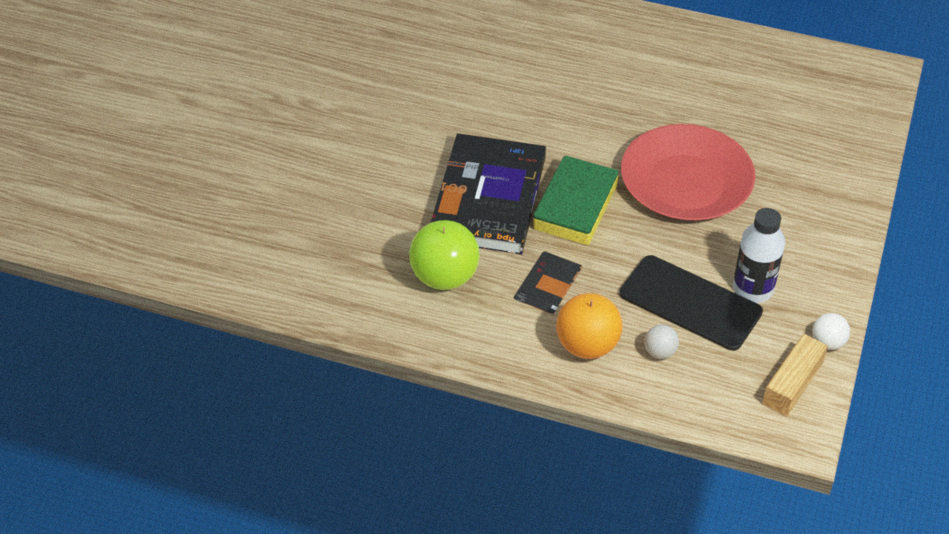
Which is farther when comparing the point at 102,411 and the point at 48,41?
the point at 102,411

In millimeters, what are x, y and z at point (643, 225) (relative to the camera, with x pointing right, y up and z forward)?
(212, 53, 1963)

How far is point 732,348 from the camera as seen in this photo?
6.003ft

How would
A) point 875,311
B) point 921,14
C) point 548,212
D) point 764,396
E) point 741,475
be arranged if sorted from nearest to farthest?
point 764,396
point 548,212
point 741,475
point 875,311
point 921,14

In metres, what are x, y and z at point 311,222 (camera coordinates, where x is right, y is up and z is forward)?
(-0.204, 0.056, 1.966)

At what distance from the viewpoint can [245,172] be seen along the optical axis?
2023mm

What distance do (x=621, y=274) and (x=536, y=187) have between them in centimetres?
16.4

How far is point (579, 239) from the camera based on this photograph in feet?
6.352

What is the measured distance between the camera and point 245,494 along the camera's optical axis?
244.9 centimetres

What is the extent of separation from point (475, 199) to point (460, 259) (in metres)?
0.143

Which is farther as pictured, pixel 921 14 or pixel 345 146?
pixel 921 14

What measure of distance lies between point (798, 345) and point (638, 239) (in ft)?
0.849

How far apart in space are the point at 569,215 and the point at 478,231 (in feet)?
0.377

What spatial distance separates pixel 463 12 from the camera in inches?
87.77

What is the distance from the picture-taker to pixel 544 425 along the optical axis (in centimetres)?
253.6

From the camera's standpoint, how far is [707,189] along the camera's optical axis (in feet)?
6.556

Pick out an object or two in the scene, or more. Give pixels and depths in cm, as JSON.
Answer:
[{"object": "plate", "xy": [688, 171], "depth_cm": 201.9}, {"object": "bottle", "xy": [760, 256], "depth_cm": 181.8}]

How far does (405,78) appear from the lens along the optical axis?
84.21 inches
